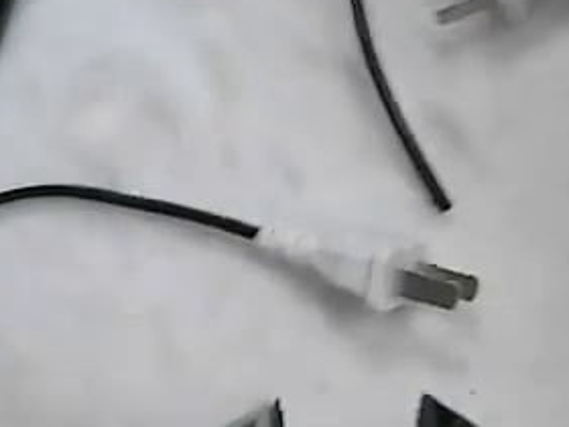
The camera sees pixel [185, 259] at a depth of 23.9cm.
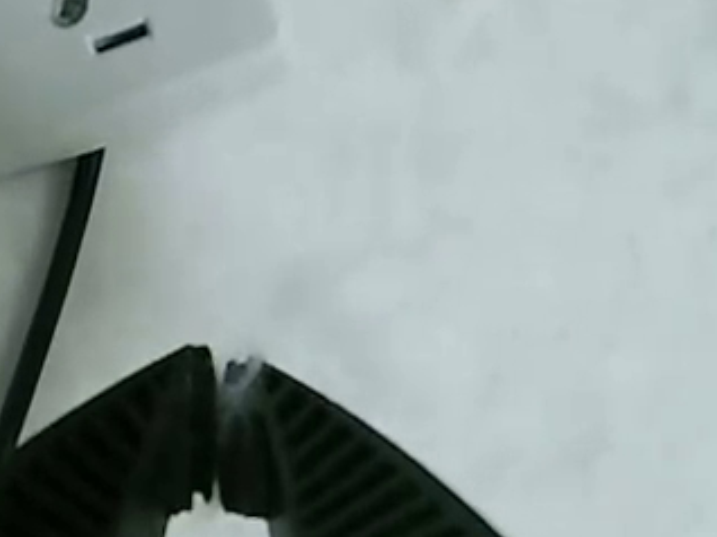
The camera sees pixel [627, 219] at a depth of 16.3cm.
